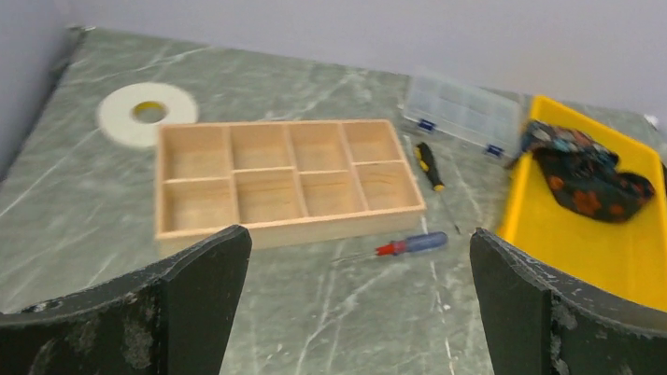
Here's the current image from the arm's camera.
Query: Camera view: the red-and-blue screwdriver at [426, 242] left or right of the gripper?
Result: Right.
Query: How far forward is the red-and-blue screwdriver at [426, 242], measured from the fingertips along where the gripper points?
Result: 19.8 centimetres.
